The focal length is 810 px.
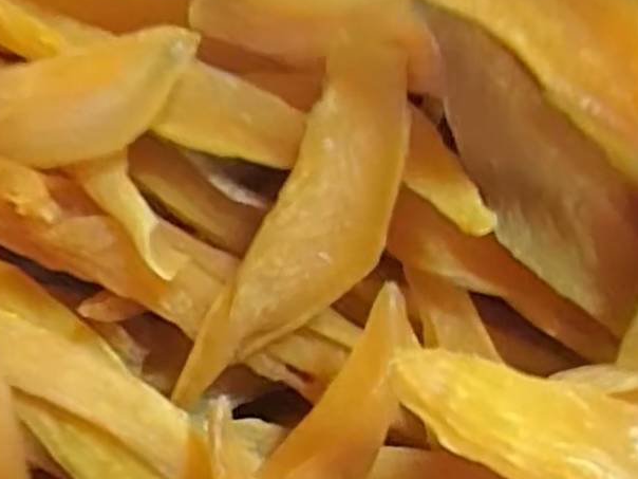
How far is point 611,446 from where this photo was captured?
3.56 inches

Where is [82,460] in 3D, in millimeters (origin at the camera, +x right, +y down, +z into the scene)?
(-38, 36, 131)

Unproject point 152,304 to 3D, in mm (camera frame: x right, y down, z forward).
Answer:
(-26, 10, 125)

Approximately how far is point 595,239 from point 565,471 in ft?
0.140

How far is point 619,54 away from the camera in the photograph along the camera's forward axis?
0.091 metres

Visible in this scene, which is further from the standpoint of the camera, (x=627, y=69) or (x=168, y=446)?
(x=168, y=446)

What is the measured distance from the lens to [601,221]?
0.118m

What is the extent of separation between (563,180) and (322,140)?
34 mm

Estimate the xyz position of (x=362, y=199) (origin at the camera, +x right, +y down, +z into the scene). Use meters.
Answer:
(0.006, -0.006, 0.110)

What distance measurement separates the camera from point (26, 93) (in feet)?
0.327

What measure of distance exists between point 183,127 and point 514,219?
0.165ft

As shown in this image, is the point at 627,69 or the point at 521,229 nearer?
the point at 627,69

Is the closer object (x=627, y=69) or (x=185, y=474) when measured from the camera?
(x=627, y=69)

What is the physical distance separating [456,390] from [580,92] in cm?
3.7

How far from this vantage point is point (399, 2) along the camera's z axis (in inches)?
3.91

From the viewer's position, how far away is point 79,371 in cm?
12.2

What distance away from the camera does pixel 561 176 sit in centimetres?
11.0

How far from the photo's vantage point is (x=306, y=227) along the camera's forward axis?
0.369ft

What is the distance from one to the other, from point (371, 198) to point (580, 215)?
31mm

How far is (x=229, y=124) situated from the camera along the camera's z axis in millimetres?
116
